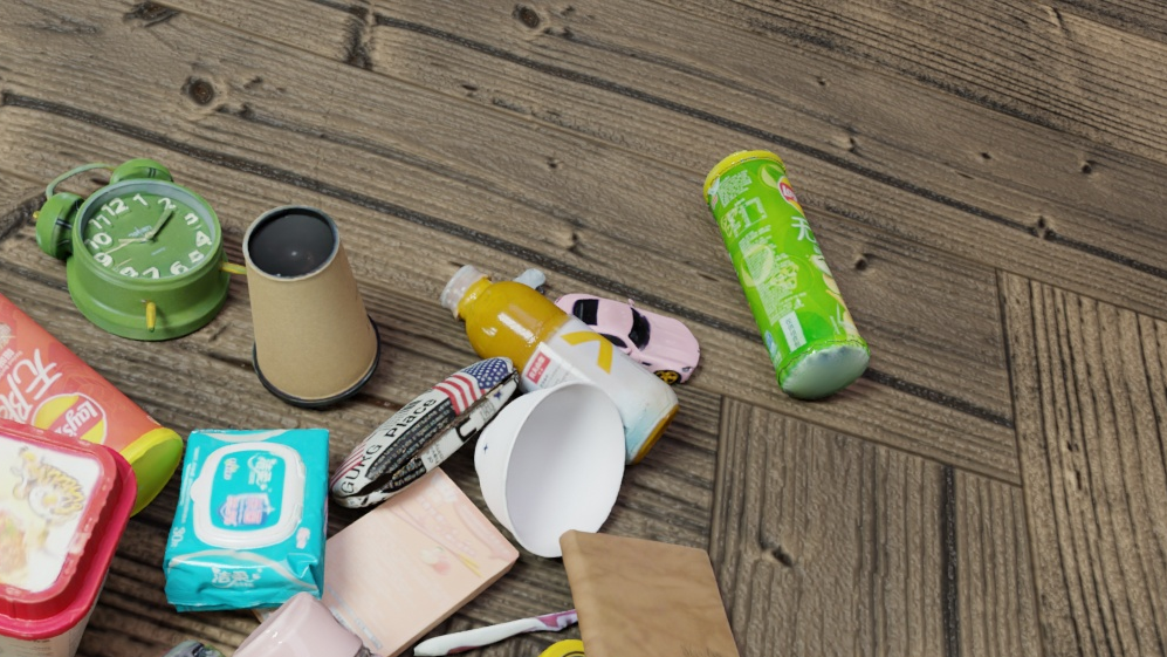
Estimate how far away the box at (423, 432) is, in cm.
73.1
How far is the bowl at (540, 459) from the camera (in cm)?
72.3
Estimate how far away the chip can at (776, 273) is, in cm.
88.0
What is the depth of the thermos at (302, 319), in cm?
72.6
